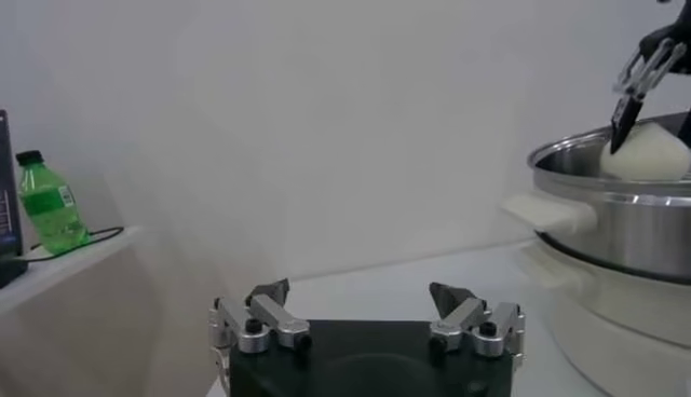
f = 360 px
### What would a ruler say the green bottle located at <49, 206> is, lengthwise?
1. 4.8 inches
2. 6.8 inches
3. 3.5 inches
2

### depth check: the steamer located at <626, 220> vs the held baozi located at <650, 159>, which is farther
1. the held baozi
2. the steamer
1

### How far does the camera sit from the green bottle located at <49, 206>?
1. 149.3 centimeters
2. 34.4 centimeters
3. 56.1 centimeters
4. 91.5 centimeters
3

